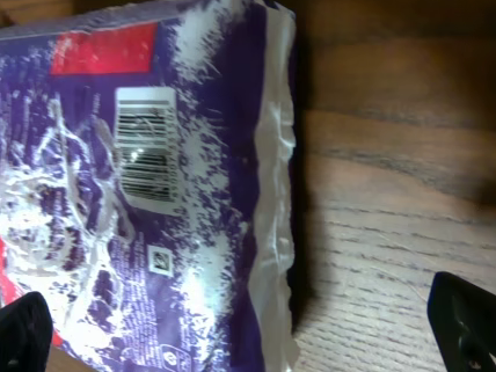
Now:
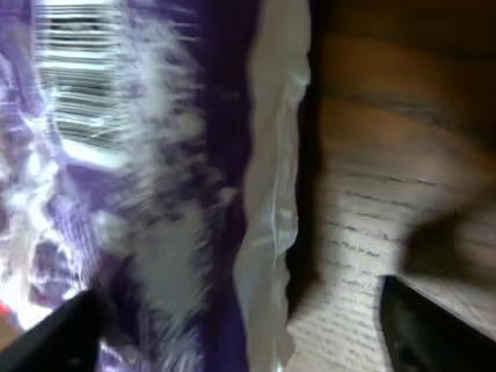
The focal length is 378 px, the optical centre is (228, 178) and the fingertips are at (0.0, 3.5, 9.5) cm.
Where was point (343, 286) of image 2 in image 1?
[335, 299]
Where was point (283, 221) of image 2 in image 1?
[282, 247]
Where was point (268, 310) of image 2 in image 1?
[276, 317]
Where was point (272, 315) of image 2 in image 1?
[279, 322]
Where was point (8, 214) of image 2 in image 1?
[85, 252]
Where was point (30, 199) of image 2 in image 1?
[98, 240]
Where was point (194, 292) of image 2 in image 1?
[222, 300]
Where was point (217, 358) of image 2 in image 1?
[242, 354]
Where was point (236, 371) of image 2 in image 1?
[256, 366]
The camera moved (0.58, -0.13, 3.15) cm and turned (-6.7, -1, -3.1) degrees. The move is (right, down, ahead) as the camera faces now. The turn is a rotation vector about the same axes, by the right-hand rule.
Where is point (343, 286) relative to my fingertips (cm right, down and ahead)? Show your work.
Same point in image 1: (335, 299)
Lens distortion: small
With the camera's turn undone = (335, 299) rotated by (6.7, 1, 3.1) degrees = (333, 258)
Disparity in y = 258 - 286 = -28 px
Pixels from centre = 258 - 178 = 80 px
Depth = (focal length · move down - pixels from centre · move ahead) / disparity = (378 · (-0.13) - 80 · 3.15) / (-28) = (-49.14 - 252) / (-28) = -301.14 / (-28) = 10.8 cm
Right of the camera = (x - centre x) · depth / focal length = (343 - 228) · 10.8 / 378 = 3.3 cm
Down from the camera = (y - centre y) · depth / focal length = (286 - 178) · 10.8 / 378 = 3.1 cm
From the fingertips = (right, down, depth) - fingertips = (3.3, 3.1, 10.8) - (0.0, 3.5, 9.5) = (3.3, -0.4, 1.3) cm
Is that point where the fingertips would close? maybe
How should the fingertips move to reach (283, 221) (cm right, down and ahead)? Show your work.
Same point in image 1: (282, 247)
Lens distortion: small
With the camera's turn undone = (282, 247) rotated by (6.7, 1, 3.1) degrees = (285, 205)
Disparity in y = 205 - 221 = -16 px
Pixels from centre = 205 - 178 = 27 px
Depth = (focal length · move down - pixels from centre · move ahead) / disparity = (378 · (-0.13) - 27 · 3.15) / (-16) = (-49.14 - 85.05) / (-16) = -134.19 / (-16) = 8.4 cm
Right of the camera = (x - centre x) · depth / focal length = (283 - 228) · 8.4 / 378 = 1.2 cm
Down from the camera = (y - centre y) · depth / focal length = (221 - 178) · 8.4 / 378 = 1.0 cm
From the fingertips = (right, down, depth) - fingertips = (1.2, 1.0, 8.4) - (0.0, 3.5, 9.5) = (1.2, -2.5, -1.1) cm
Is that point where the fingertips would close? no
